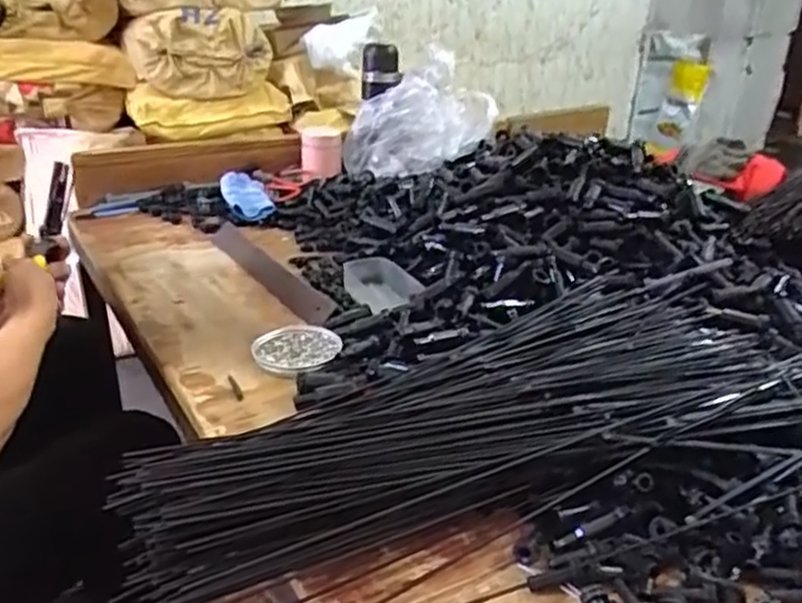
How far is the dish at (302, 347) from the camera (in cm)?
77.3
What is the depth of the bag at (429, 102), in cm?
119.0
